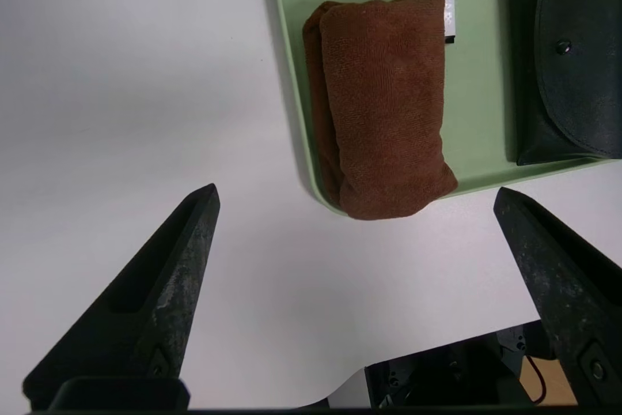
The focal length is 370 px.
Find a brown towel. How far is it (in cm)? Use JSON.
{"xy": [374, 41], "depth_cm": 20.1}
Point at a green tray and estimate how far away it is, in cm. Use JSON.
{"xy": [476, 131], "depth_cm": 28.5}
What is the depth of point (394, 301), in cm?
31.2
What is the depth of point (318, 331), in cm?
30.8
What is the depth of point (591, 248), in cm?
9.0
